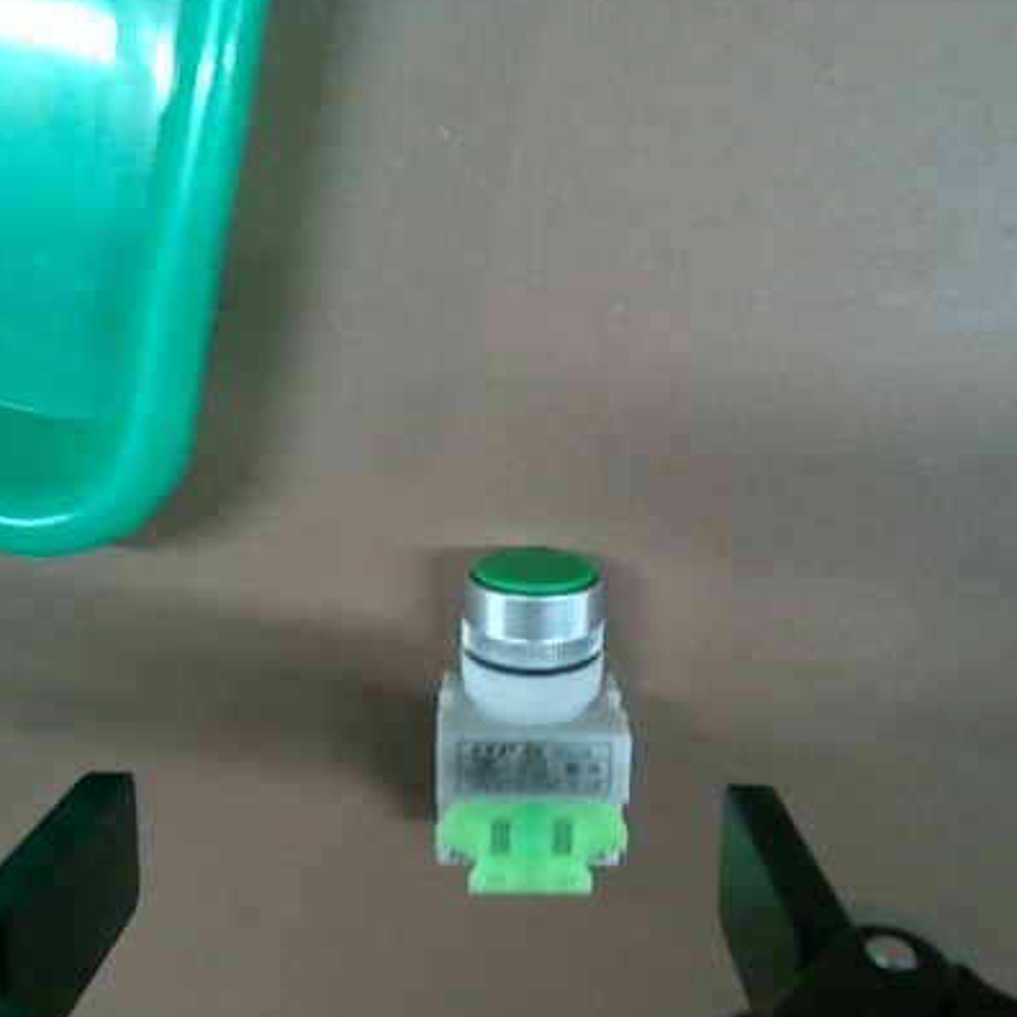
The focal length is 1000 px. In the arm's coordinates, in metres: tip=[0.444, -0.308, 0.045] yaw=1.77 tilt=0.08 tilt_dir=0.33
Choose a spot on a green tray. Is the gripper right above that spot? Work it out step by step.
Green tray: at (209, 222)
Where the gripper would land: (436, 782)
Error right in the image ~ -0.035 m
Error up in the image ~ 0.101 m
Image right, in the arm's axes = (cos(yaw), sin(yaw)) = (cos(1.77), sin(1.77)) = (-0.198, 0.980)
Image up, in the arm's axes = (-sin(yaw), cos(yaw)) = (-0.980, -0.198)
Move = error right * image right + error up * image up = -0.035 * (-0.198, 0.980) + 0.101 * (-0.980, -0.198) = (-0.092, -0.054) m
Target = tip + move = (0.444, -0.308) + (-0.092, -0.054) = (0.352, -0.362) m
Distance to move = sqrt((-0.092)**2 + (-0.054)**2) = 0.107 m
Lined up (within 0.02 m)? 0.107 >= 0.02, so no
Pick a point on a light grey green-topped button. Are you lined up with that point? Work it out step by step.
Light grey green-topped button: at (532, 712)
Where the gripper would land: (436, 782)
Error right in the image ~ 0.018 m
Error up in the image ~ 0.013 m
Image right, in the arm's axes = (cos(yaw), sin(yaw)) = (cos(1.77), sin(1.77)) = (-0.198, 0.980)
Image up, in the arm's axes = (-sin(yaw), cos(yaw)) = (-0.980, -0.198)
Move = error right * image right + error up * image up = 0.018 * (-0.198, 0.980) + 0.013 * (-0.980, -0.198) = (-0.016, 0.015) m
Target = tip + move = (0.444, -0.308) + (-0.016, 0.015) = (0.428, -0.293) m
Distance to move = sqrt((-0.016)**2 + 0.015**2) = 0.022 m
Lined up (within 0.02 m)? 0.022 >= 0.02, so no
